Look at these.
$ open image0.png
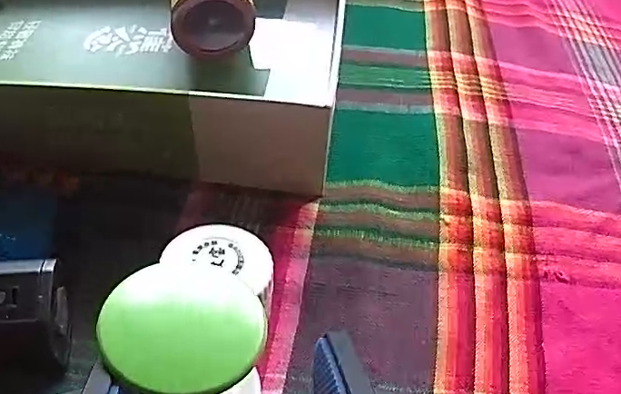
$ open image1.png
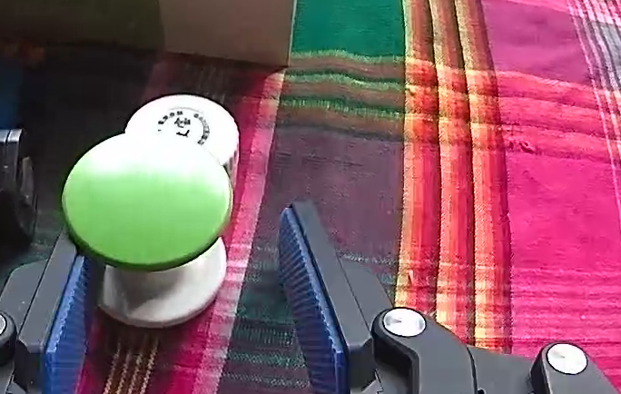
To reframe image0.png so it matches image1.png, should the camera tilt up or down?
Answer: down
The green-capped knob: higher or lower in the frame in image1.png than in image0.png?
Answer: higher
